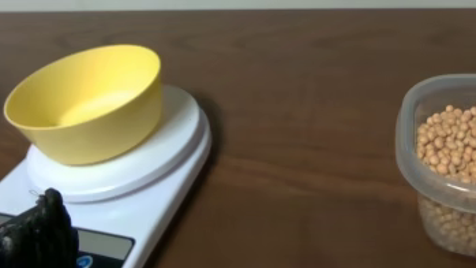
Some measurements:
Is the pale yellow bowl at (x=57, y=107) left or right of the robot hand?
Left
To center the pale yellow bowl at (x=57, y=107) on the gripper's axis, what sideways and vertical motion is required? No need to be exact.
Left: 19 centimetres / down: 10 centimetres
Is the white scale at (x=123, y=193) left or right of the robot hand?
Left
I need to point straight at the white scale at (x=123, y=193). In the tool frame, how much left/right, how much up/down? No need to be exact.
Left: 11 centimetres / down: 13 centimetres
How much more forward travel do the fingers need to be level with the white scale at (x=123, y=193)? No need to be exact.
17 centimetres
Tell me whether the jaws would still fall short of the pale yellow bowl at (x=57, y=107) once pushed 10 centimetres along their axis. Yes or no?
Yes
